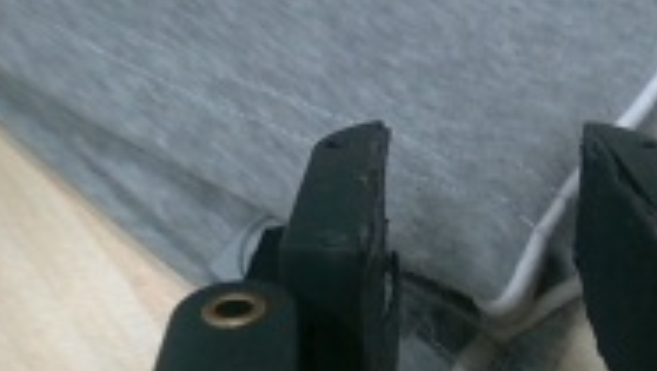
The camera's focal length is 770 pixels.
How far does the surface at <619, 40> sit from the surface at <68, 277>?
10.3 cm

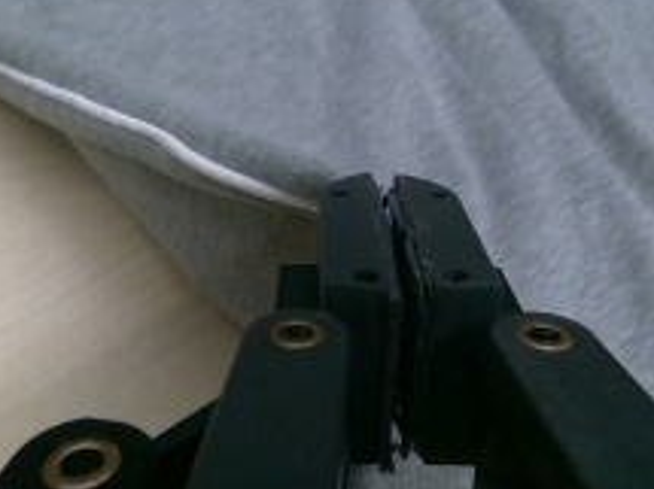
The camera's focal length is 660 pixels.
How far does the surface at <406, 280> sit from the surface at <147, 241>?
11.0 cm

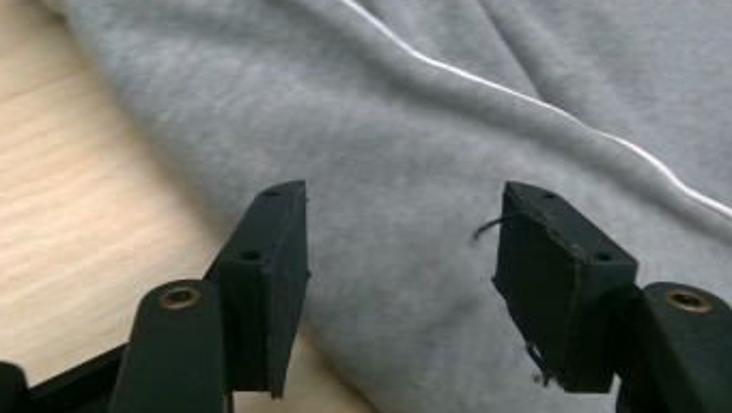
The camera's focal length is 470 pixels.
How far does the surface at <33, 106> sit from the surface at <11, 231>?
4.0 cm

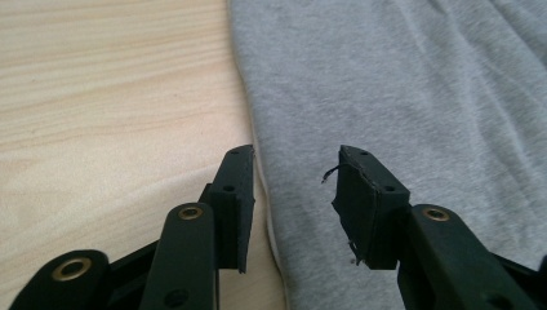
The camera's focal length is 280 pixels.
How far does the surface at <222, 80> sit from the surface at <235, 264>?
10.7 cm

